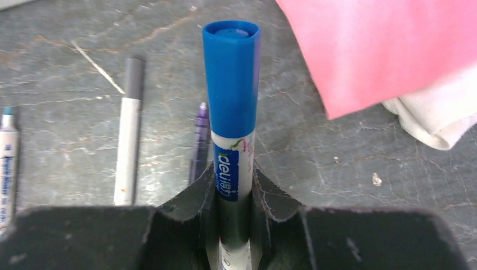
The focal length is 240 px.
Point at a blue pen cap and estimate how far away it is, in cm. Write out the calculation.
Position in the image: (224, 75)
Edge pixels: (231, 21), (231, 138)
Span in the image = 138 - 21 = 117 px
True span ≈ 3.3 cm
Depth = focal length × true span / span in the image = 240 × 3.3 / 117 = 6.8 cm
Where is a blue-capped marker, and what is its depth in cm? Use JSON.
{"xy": [237, 47], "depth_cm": 5.8}
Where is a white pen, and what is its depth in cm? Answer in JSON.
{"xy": [130, 120], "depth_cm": 18.5}
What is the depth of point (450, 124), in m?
0.160
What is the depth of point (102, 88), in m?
0.194
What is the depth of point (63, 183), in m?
0.201
